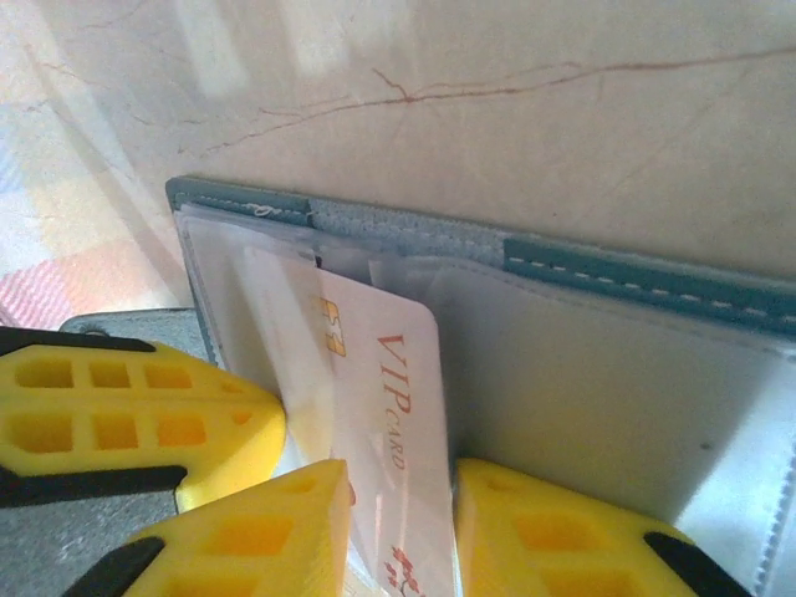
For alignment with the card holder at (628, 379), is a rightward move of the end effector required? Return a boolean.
true
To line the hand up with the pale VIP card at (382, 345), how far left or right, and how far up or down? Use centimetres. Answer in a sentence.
Correction is 0.3 centimetres left and 2.5 centimetres up.
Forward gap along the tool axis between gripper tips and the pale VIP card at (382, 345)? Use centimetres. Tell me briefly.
0.9 centimetres ahead.
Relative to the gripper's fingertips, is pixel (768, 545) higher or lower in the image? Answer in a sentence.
In the image, pixel (768, 545) appears lower than the gripper's fingertips.
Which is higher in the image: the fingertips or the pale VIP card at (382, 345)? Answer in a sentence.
The pale VIP card at (382, 345) is higher in the image.
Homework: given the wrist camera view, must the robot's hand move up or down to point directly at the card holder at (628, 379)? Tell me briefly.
Needs to go up.
